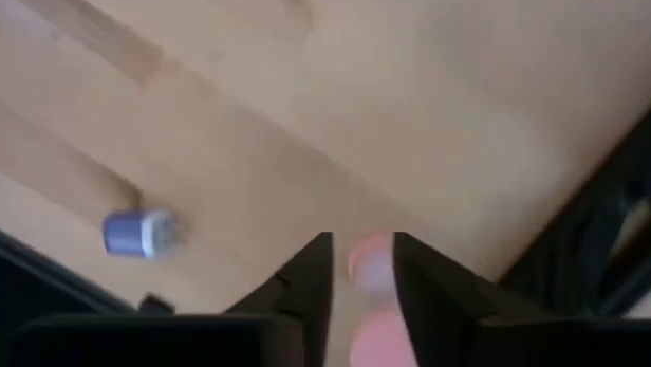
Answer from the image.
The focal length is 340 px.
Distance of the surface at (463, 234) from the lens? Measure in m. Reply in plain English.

The surface at (463, 234) sits 0.25 meters from the camera.

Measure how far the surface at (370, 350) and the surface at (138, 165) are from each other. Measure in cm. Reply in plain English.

The surface at (370, 350) and the surface at (138, 165) sit about 22 centimeters from each other.

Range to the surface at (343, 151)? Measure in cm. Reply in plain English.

The surface at (343, 151) sits 24 centimeters from the camera.

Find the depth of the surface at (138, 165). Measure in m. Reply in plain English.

The distance between the lens and the surface at (138, 165) is 0.25 meters.

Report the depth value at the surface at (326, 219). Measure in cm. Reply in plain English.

From the viewpoint of this photo, the surface at (326, 219) is 26 centimeters away.

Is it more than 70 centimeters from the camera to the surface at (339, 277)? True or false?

false

